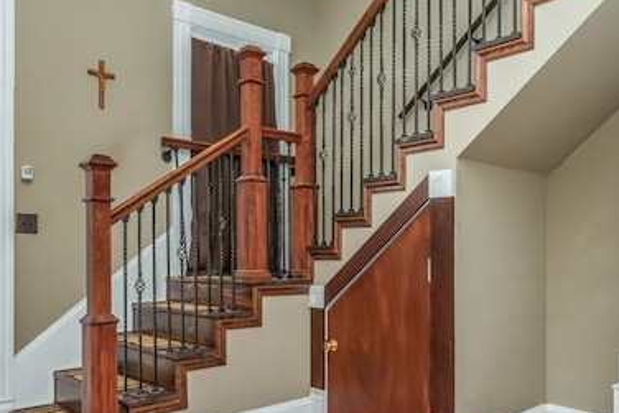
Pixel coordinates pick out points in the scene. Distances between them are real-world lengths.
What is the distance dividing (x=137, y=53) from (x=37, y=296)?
1.77 meters

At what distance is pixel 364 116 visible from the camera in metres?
4.71

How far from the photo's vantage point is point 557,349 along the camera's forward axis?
3.53 meters

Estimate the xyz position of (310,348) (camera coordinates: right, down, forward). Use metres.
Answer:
(0.01, 0.90, 3.67)

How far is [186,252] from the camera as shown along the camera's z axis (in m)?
4.26

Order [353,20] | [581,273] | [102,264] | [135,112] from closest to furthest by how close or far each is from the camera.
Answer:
[102,264] → [581,273] → [135,112] → [353,20]

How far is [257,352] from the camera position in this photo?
3438mm

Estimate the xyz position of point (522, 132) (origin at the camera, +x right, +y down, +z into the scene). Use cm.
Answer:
(112, -38, 307)

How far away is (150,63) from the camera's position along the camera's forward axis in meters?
4.28

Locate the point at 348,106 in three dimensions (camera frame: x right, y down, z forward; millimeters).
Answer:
(314, -788, 4739)

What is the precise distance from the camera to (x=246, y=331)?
3.39m

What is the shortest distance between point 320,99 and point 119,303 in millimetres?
1929

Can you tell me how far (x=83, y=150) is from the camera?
12.9 ft

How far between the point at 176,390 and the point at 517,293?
201 centimetres

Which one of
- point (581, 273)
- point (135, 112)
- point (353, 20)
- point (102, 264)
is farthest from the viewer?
point (353, 20)

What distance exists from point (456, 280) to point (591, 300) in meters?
1.05

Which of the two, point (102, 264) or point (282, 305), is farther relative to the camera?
point (282, 305)

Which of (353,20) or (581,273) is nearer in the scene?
(581,273)

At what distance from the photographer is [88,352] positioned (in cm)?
282

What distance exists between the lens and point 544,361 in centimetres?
355

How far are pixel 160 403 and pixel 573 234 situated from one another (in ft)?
8.49

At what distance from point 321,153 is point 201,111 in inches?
44.4
